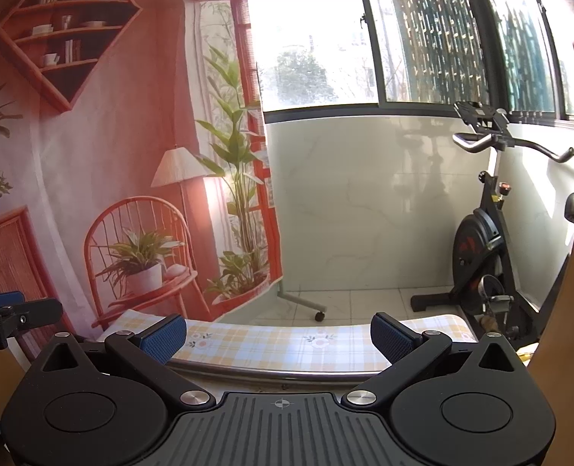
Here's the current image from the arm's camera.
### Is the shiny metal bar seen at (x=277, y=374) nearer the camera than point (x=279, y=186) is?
yes

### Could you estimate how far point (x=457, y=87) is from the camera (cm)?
129.5cm

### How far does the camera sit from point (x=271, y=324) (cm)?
138.4cm

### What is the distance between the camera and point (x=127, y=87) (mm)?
728mm

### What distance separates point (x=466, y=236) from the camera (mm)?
1163mm

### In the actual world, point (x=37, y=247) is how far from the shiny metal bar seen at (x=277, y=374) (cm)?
73.8cm

